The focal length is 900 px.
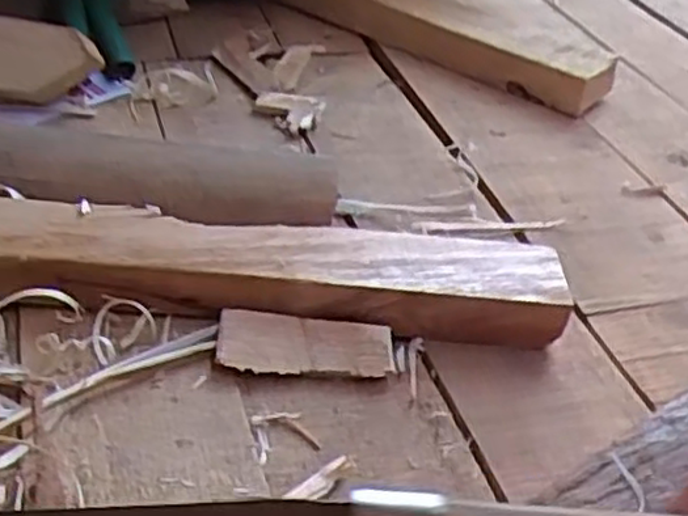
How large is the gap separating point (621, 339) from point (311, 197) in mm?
174

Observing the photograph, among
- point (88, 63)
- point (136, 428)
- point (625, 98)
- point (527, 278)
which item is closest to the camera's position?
point (136, 428)

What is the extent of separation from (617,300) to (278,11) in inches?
16.78

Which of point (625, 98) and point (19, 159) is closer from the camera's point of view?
point (19, 159)

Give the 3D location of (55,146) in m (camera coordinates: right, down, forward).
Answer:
(-0.156, -0.061, 0.479)

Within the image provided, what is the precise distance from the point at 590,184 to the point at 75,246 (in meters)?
0.321

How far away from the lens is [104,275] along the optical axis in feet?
1.348

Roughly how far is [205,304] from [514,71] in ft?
1.109

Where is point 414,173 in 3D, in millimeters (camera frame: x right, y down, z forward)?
(44, -53, 562)

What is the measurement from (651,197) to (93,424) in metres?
0.367

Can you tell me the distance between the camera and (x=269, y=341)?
0.405m

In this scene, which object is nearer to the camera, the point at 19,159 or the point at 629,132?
the point at 19,159

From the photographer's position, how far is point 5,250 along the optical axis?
0.407 m

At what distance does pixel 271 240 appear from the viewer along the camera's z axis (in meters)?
0.434

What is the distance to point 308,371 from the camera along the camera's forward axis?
0.400m

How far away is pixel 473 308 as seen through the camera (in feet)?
1.374

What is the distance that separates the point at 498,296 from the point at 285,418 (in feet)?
0.380

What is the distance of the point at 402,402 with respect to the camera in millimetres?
399

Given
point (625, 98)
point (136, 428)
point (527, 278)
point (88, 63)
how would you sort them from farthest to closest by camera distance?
point (625, 98) → point (88, 63) → point (527, 278) → point (136, 428)

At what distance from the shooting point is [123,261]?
410mm

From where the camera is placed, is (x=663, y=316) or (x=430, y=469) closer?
(x=430, y=469)

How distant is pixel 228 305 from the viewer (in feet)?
1.375

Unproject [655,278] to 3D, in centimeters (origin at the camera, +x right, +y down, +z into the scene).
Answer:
(16.8, 1.1, 49.0)
